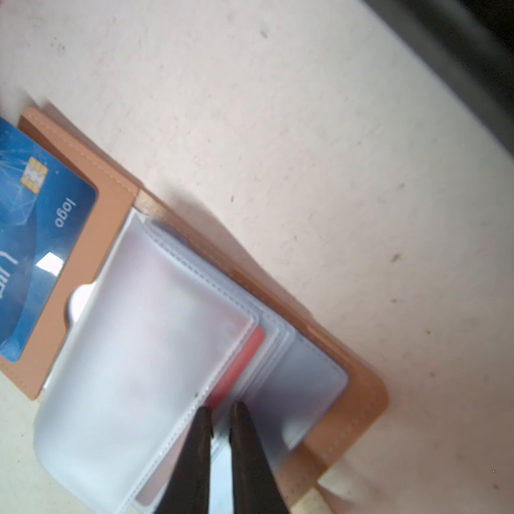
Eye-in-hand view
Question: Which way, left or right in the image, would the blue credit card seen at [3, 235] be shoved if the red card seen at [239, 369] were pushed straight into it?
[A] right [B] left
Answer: B

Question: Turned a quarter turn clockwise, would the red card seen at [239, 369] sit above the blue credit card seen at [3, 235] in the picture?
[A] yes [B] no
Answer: B

